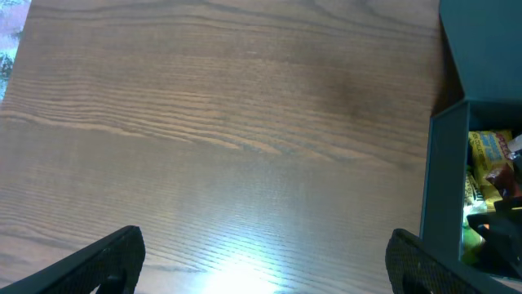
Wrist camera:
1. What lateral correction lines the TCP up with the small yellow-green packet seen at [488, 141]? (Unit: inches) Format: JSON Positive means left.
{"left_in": -11.1}
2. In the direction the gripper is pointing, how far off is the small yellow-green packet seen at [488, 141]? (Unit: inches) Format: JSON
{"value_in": 9.0}
